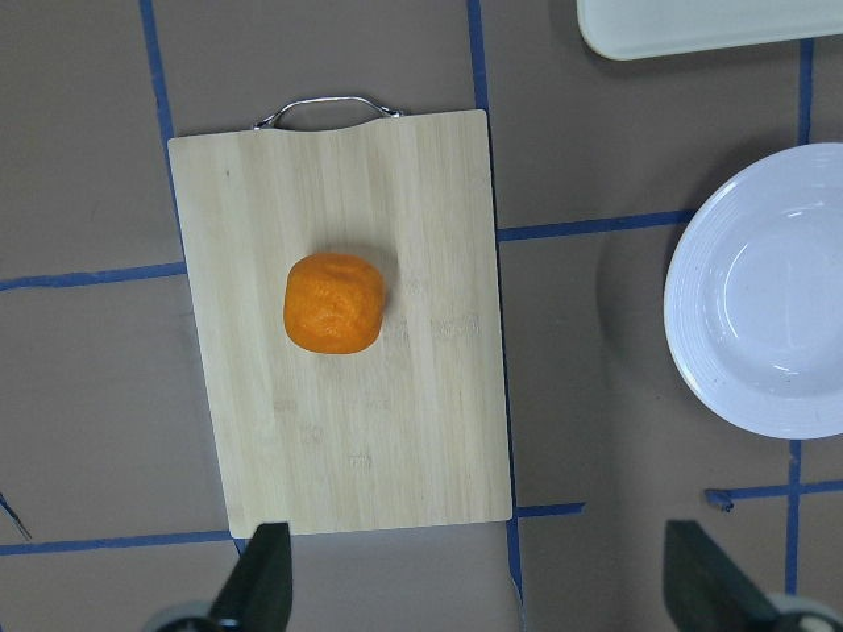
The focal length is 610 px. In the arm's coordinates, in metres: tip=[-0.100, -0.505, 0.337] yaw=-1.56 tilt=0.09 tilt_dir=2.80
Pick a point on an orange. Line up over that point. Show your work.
Orange: at (335, 296)
Spot straight below the gripper: (453, 313)
Offset right in the picture ≈ -0.082 m
Offset up in the picture ≈ 0.023 m
Picture right, in the arm's axes = (cos(yaw), sin(yaw)) = (cos(-1.56), sin(-1.56)) = (0.011, -1.000)
Picture up, in the arm's axes = (-sin(yaw), cos(yaw)) = (1.000, 0.011)
Move = offset right · picture right + offset up · picture up = -0.082 · (0.011, -1.000) + 0.023 · (1.000, 0.011) = (0.022, 0.082) m
New position = tip + move = (-0.100, -0.505) + (0.022, 0.082) = (-0.078, -0.423) m
Length of the move = √(0.022² + 0.082²) = 0.085 m
Lined up before the move (within 0.02 m)? 0.085 ≥ 0.02, so no
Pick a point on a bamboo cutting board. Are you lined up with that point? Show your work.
Bamboo cutting board: at (378, 437)
Spot straight below the gripper: (453, 313)
Offset right in the picture ≈ -0.062 m
Offset up in the picture ≈ -0.103 m
Picture right, in the arm's axes = (cos(yaw), sin(yaw)) = (cos(-1.56), sin(-1.56)) = (0.011, -1.000)
Picture up, in the arm's axes = (-sin(yaw), cos(yaw)) = (1.000, 0.011)
Move = offset right · picture right + offset up · picture up = -0.062 · (0.011, -1.000) + (-0.103) · (1.000, 0.011) = (-0.104, 0.061) m
New position = tip + move = (-0.100, -0.505) + (-0.104, 0.061) = (-0.204, -0.444) m
Length of the move = √((-0.104)² + 0.061²) = 0.121 m
Lined up (within 0.02 m)? 0.121 ≥ 0.02, so no
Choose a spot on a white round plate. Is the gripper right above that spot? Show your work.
White round plate: at (754, 290)
Spot straight below the gripper: (453, 313)
Offset right in the picture ≈ 0.233 m
Offset up in the picture ≈ 0.015 m
Picture right, in the arm's axes = (cos(yaw), sin(yaw)) = (cos(-1.56), sin(-1.56)) = (0.011, -1.000)
Picture up, in the arm's axes = (-sin(yaw), cos(yaw)) = (1.000, 0.011)
Move = offset right · picture right + offset up · picture up = 0.233 · (0.011, -1.000) + 0.015 · (1.000, 0.011) = (0.018, -0.233) m
New position = tip + move = (-0.100, -0.505) + (0.018, -0.233) = (-0.082, -0.738) m
Length of the move = √(0.018² + (-0.233)²) = 0.234 m
Lined up (within 0.02 m)? 0.234 ≥ 0.02, so no
